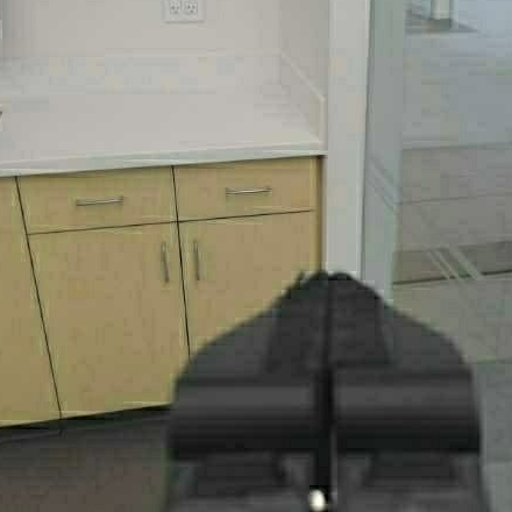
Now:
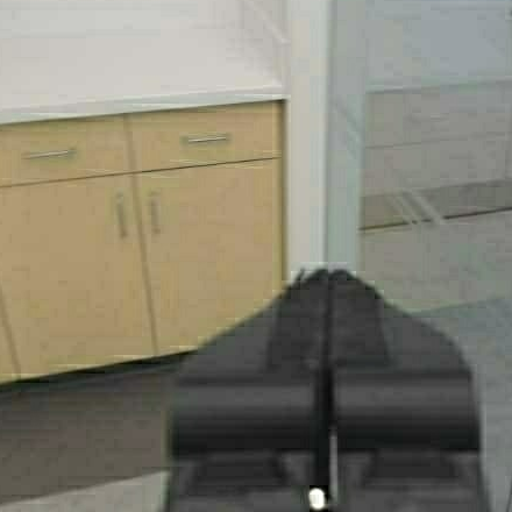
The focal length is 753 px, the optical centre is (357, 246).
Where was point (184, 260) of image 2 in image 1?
[223, 307]
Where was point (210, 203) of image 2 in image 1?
[250, 252]
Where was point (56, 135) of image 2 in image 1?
[106, 185]
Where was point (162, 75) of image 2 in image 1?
[208, 128]
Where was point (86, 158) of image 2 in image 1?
[134, 207]
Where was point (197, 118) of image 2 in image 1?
[241, 170]
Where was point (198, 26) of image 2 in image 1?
[243, 81]
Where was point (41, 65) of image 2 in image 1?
[94, 118]
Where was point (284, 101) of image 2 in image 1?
[322, 157]
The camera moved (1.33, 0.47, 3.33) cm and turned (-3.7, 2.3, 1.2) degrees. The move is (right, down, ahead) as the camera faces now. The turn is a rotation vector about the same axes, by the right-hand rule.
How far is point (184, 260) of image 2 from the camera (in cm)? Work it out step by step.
Match in image 1: (223, 307)
Lens distortion: small
With the camera's turn undone = (223, 307) rotated by (3.7, -2.3, -1.2) degrees = (193, 262)
Shift in x = 193 - 184 = 9 px, too small to triangulate
Depth ≈ 174.7 cm
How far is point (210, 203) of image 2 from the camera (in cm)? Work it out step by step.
Match in image 1: (250, 252)
Lens distortion: small
With the camera's turn undone = (250, 252) rotated by (3.7, -2.3, -1.2) degrees = (218, 206)
Shift in x = 218 - 210 = 8 px, too small to triangulate
Depth ≈ 169.6 cm
